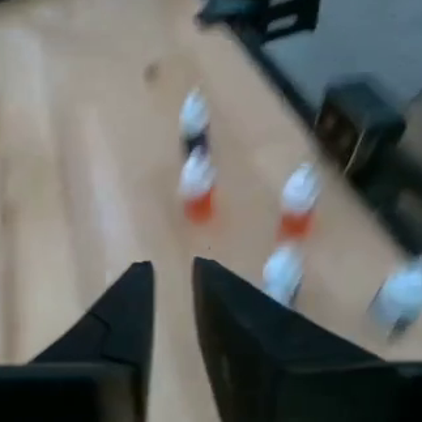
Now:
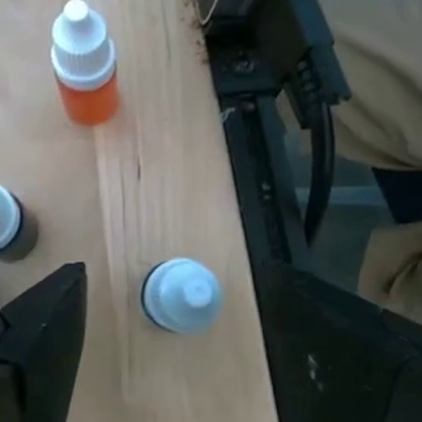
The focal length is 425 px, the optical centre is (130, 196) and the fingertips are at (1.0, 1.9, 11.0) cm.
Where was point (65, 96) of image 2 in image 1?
[285, 222]
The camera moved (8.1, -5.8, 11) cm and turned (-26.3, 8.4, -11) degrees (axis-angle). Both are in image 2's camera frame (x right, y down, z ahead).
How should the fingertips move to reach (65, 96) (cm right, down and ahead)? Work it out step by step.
Match in image 1: (285, 222)
Lens distortion: small
Without the rotation = (285, 222) rotated by (26.3, -8.4, 11) degrees = (236, 47)
Disparity in x = 236 - 65 = 171 px
Pixels from centre = 236 - 130 = 106 px
Depth = (focal length * move right - pixels from centre * move ahead) / disparity = (425 * 8.1 - 106 * 11) / 171 = (3442.5 - 1166) / 171 = 2276.5 / 171 = 13.3 cm
Right of the camera = (x - centre x) * depth / focal length = (65 - 130) * 13.3 / 425 = -2.0 cm
Down from the camera = (y - centre y) * depth / focal length = (96 - 196) * 13.3 / 425 = -3.1 cm
Offset = (right, down, depth) - fingertips = (-2.0, -3.1, 13.3) - (1.0, 1.9, 11.0) = (-3.0, -5.0, 2.3) cm
Is that point where the fingertips would close? no
